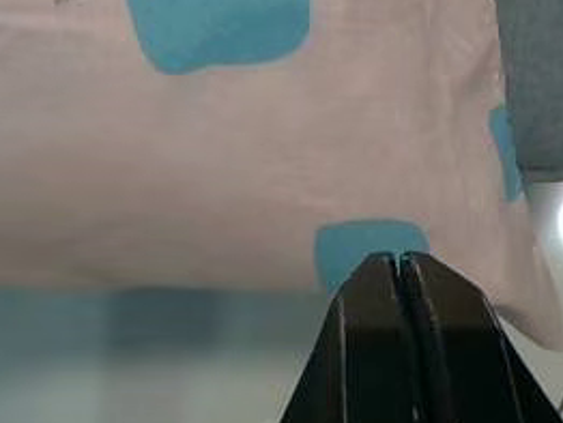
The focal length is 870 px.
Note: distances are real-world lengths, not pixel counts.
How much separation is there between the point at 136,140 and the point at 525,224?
11.0 cm

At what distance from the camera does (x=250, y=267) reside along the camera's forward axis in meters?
0.237

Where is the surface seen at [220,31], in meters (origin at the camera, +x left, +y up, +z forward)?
(0.015, 0.043, 0.207)

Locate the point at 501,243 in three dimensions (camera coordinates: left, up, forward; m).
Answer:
(-0.059, -0.008, 0.231)

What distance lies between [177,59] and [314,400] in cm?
14.0

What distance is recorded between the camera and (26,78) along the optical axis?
0.693 ft

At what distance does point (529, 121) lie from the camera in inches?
11.89

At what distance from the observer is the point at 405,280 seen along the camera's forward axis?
98 mm

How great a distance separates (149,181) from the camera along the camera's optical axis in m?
0.218

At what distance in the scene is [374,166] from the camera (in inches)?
8.60

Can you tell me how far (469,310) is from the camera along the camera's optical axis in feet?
0.294

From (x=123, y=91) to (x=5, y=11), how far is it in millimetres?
33

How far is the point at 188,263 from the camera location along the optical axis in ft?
0.793

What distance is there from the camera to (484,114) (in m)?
0.234

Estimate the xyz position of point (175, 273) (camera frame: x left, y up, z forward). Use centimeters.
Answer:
(3.0, -1.7, 24.9)
